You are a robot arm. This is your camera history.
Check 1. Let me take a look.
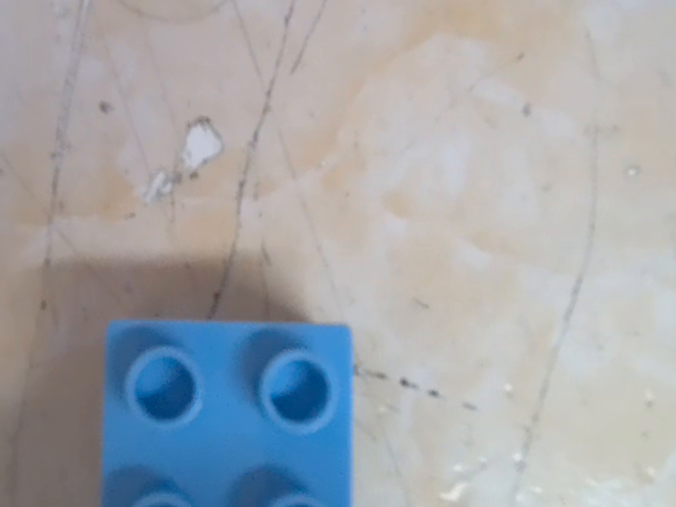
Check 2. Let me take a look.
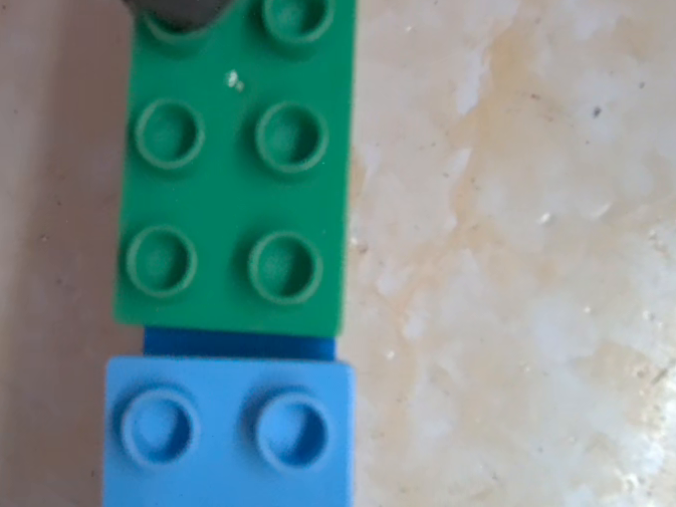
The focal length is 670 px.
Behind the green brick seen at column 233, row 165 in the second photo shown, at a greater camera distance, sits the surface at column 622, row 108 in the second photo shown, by 99 mm.
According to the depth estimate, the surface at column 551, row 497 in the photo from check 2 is 164 mm from the camera.
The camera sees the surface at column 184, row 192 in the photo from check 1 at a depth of 104 mm.
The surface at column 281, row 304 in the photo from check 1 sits 106 mm from the camera.
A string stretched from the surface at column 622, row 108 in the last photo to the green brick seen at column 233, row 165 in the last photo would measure 129 mm.
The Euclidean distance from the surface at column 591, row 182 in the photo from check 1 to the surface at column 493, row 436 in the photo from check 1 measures 43 mm.
